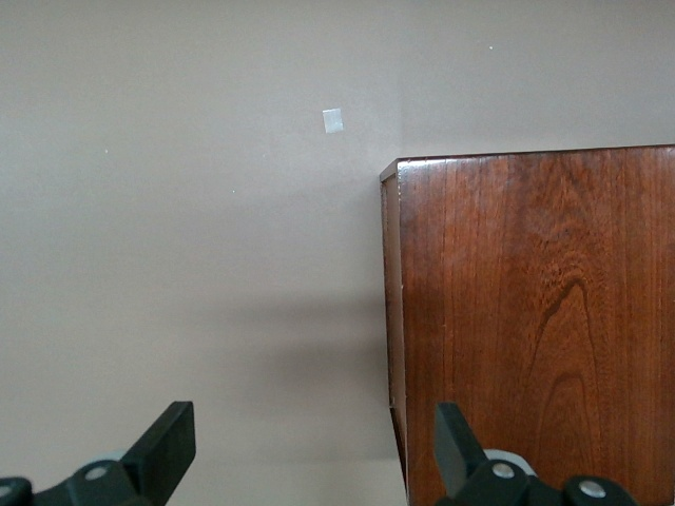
Query: Distance of pixel (319, 298) from the lens?
Result: 58 centimeters
Query: From this vantage point, how far off is pixel (272, 311)?
Result: 59 centimeters
Query: Pixel (403, 211) or pixel (382, 376), which one's closer?
Result: pixel (403, 211)
